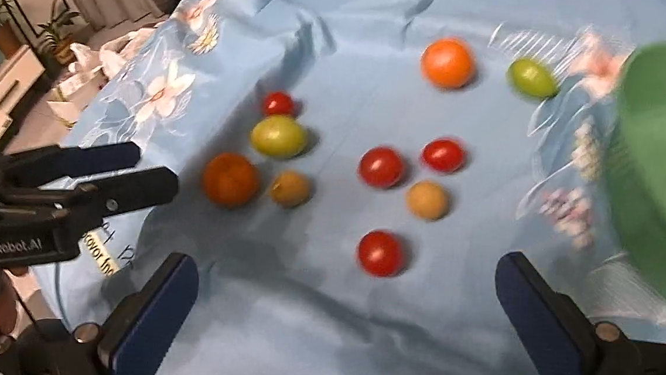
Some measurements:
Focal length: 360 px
Imagine a barrier running down the left edge of the frame. Which would be nearer to it sideways, the large orange near (228, 179) or the red tomato near (378, 251)?
the large orange

If a robot misplaced the large orange near (228, 179) onto the red tomato near (378, 251)'s location, which direction in the image fixes it, right or left?
left

